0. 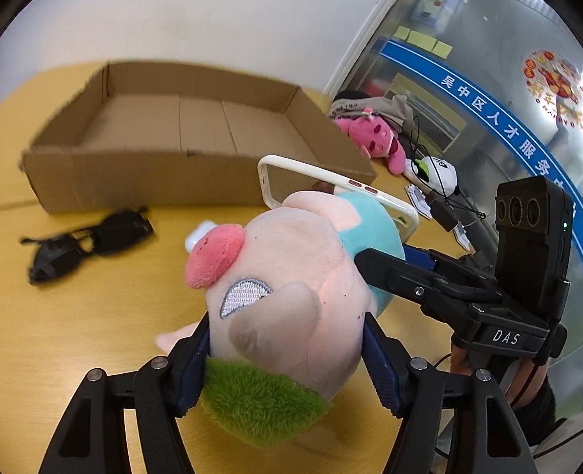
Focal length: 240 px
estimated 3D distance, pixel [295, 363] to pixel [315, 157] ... 42.8 cm
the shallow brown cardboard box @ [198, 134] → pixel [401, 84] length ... 92.7 cm
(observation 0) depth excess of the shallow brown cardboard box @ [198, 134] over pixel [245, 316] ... 25.5 cm
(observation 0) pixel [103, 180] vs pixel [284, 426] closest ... pixel [284, 426]
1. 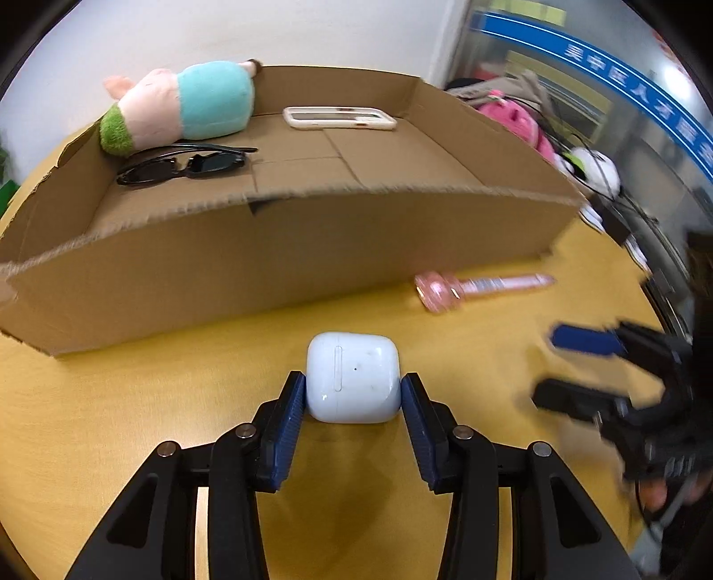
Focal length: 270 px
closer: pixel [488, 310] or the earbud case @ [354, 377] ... the earbud case @ [354, 377]
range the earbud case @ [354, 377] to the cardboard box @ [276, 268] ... 5.4 cm
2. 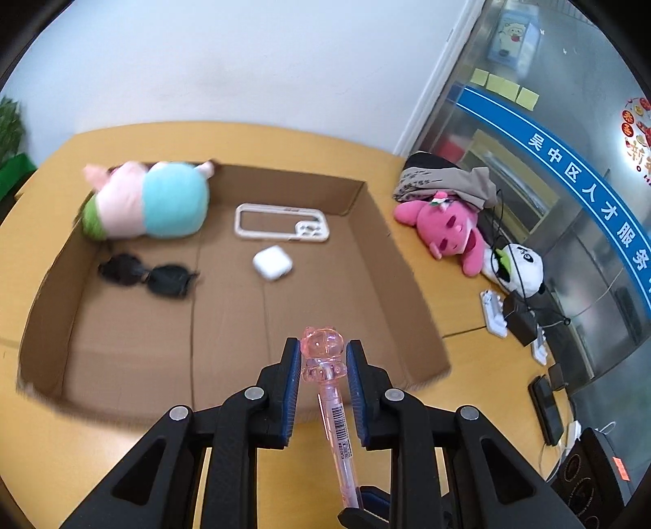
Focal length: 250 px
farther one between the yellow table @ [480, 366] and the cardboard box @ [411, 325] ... the yellow table
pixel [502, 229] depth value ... 64.2 cm
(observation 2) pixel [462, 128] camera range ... 73.0 cm
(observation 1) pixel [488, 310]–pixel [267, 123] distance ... 33.4 cm
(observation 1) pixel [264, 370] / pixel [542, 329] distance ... 19.3 cm
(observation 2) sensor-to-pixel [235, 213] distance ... 38.4 cm
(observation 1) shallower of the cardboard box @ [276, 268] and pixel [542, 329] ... the cardboard box @ [276, 268]
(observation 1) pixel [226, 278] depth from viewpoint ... 9.9 cm
